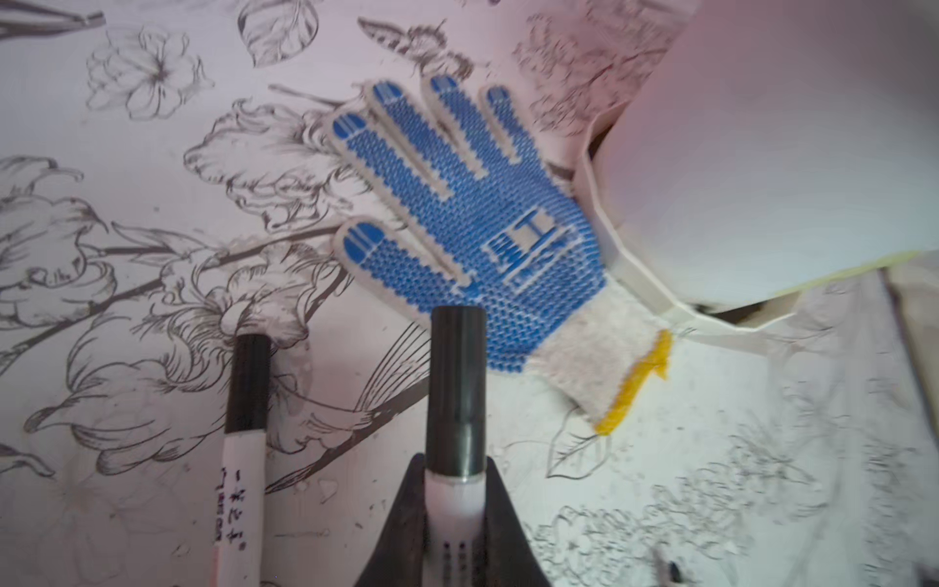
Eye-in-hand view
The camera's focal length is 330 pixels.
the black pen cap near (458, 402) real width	1.2 cm
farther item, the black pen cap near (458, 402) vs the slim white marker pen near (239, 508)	the slim white marker pen
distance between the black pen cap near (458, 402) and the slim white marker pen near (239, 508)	9.5 cm
